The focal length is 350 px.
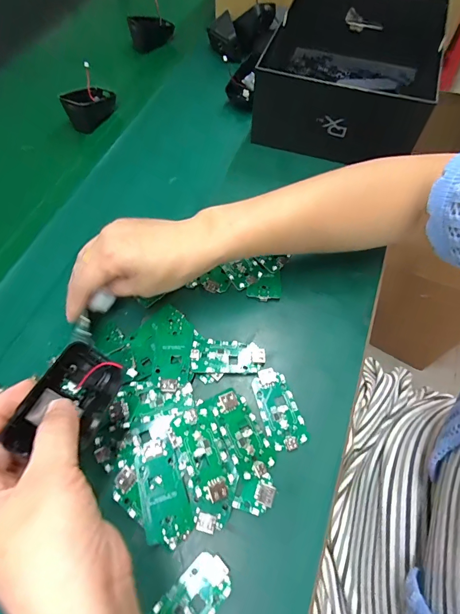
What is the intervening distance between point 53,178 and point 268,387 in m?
0.410

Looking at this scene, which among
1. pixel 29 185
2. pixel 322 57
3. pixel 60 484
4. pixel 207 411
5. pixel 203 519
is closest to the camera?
pixel 60 484

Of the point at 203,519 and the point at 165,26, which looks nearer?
the point at 203,519

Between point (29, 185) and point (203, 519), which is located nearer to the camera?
point (203, 519)

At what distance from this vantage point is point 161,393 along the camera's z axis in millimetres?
281

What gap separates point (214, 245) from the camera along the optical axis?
10.63 inches

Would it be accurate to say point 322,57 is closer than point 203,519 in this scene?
No

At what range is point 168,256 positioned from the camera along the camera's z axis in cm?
26.5

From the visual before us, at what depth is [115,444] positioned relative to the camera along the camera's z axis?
0.273 meters

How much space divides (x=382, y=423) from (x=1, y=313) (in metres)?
0.402

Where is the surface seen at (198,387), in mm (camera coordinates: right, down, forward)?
(-26, 68, 297)

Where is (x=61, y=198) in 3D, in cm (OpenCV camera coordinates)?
(-23.7, -15.3, 49.5)

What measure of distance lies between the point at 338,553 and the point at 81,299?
328 mm

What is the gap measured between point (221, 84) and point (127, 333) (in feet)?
1.175

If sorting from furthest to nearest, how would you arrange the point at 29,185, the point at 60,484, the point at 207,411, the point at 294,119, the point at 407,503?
the point at 29,185 > the point at 294,119 > the point at 407,503 > the point at 207,411 > the point at 60,484

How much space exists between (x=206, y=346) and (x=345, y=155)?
0.289 meters

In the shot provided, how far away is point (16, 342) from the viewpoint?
1.029 feet

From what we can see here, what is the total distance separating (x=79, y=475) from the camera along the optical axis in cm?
17.0

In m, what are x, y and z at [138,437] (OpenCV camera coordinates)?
(-0.071, 0.101, 0.272)

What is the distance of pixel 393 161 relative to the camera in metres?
0.295

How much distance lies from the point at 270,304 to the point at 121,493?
0.646ft

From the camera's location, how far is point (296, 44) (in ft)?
1.791

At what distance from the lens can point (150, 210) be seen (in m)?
0.408
